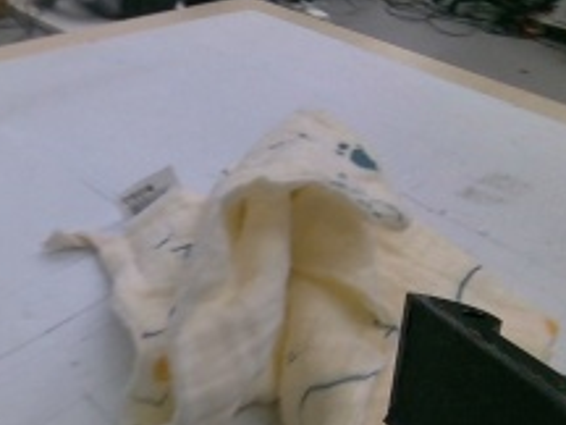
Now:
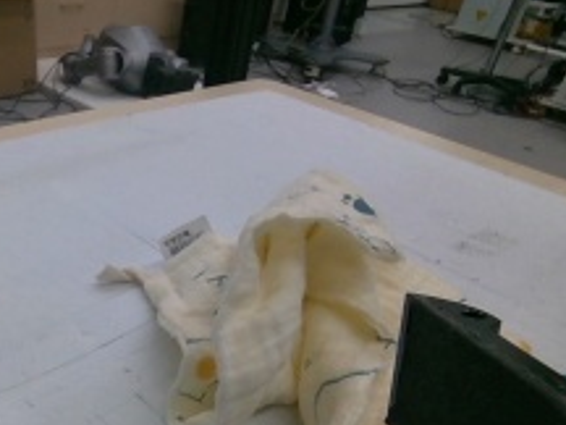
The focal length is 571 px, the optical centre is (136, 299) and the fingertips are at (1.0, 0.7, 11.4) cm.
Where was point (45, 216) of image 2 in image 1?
out of view
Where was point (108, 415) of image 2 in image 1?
out of view
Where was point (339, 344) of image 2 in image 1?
[330, 336]
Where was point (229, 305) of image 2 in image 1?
[190, 301]
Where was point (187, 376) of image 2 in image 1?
[143, 378]
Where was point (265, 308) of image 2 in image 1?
[238, 301]
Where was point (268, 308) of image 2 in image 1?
[241, 301]
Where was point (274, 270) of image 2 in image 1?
[251, 246]
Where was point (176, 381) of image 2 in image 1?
[131, 383]
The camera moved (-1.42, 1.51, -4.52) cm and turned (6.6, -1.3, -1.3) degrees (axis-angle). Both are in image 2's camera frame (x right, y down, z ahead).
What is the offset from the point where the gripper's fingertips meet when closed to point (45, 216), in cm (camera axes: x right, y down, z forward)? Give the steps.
Same point in image 1: out of view, so can't triangulate
Estimated depth ≈ 34.7 cm
Right of the camera = (x - centre x) * depth / focal length = (45 - 136) * 34.7 / 571 = -5.5 cm
Down from the camera = (y - centre y) * depth / focal length = (216 - 299) * 34.7 / 571 = -5.0 cm
Offset = (right, down, depth) - fingertips = (-5.5, -5.0, 34.7) - (1.0, 0.7, 11.4) = (-6.5, -5.7, 23.3) cm
Between the fingers? no
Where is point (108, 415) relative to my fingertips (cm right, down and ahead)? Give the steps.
Same point in image 1: out of view, so can't triangulate
Estimated depth ≈ 22.3 cm
Right of the camera = (x - centre x) * depth / focal length = (108 - 136) * 22.3 / 571 = -1.1 cm
Down from the camera = (y - centre y) * depth / focal length = (415 - 299) * 22.3 / 571 = 4.5 cm
Offset = (right, down, depth) - fingertips = (-1.1, 4.5, 22.3) - (1.0, 0.7, 11.4) = (-2.1, 3.8, 10.9) cm
Between the fingers? no
